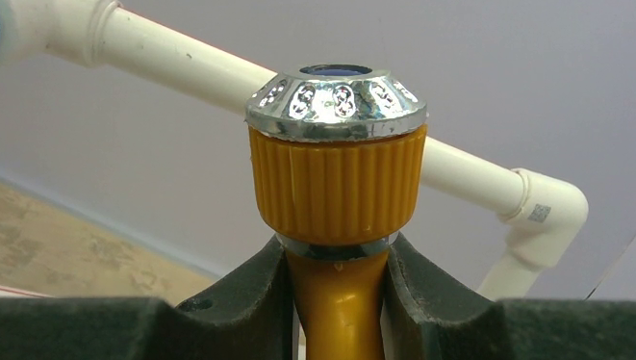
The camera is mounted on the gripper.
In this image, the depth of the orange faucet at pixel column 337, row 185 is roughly 8.4 cm.
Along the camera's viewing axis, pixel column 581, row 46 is 47.1 cm out.
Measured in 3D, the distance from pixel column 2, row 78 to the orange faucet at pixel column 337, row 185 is 72.8 cm.
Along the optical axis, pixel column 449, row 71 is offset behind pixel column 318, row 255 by 41.5 cm.
